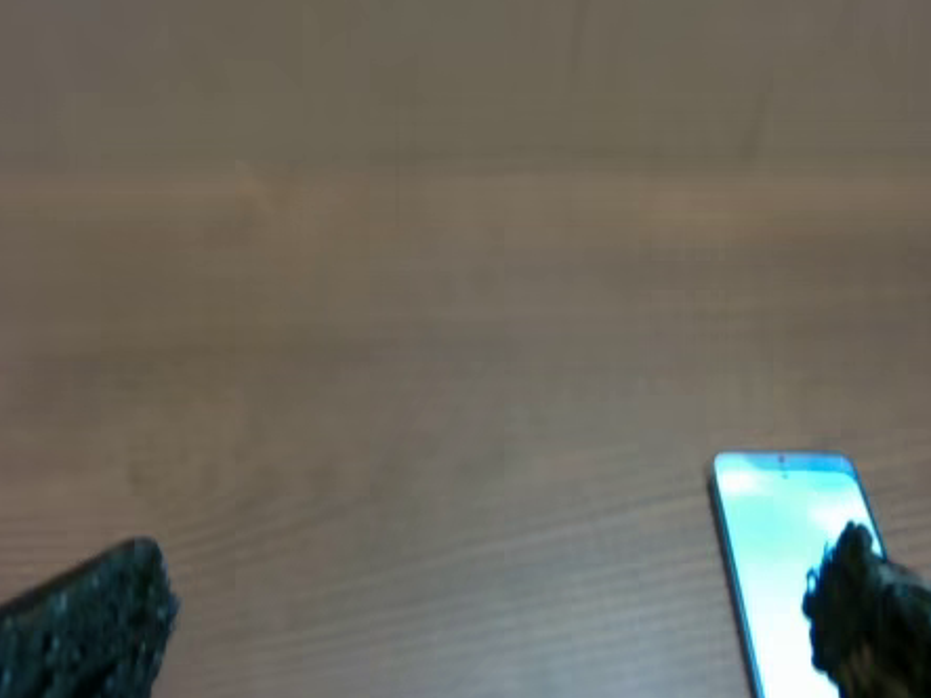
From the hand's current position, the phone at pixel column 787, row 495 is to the right.
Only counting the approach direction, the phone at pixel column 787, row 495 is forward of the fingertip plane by 7.9 in.
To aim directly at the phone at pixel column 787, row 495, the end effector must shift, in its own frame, down.
